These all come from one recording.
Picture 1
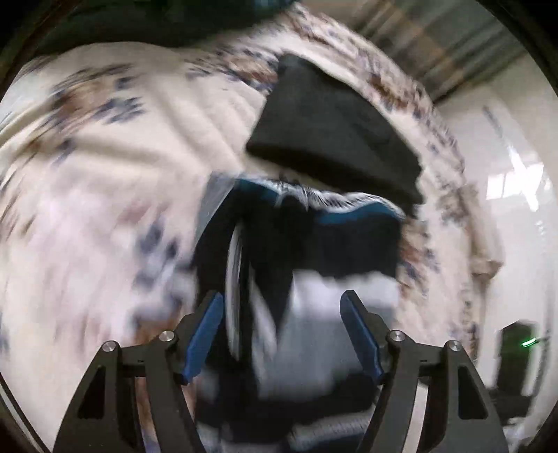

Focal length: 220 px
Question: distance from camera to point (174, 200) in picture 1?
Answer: About 17.6 cm.

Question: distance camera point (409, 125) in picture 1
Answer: About 42.3 cm.

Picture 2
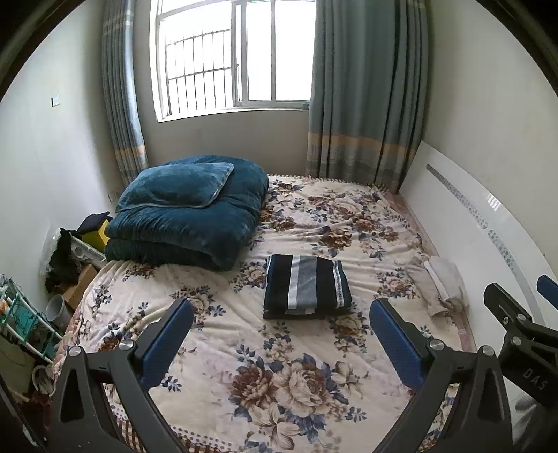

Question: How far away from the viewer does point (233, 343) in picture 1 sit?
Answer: About 15.8 cm.

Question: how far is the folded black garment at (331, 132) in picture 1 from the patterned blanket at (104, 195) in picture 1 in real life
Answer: About 27.5 cm.

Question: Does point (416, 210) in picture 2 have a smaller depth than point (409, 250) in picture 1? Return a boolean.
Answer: False

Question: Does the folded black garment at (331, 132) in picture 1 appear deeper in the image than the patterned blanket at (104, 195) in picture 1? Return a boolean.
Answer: True

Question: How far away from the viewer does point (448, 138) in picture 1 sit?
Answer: About 60.2 cm.

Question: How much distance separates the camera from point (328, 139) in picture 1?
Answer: About 24.7 cm.

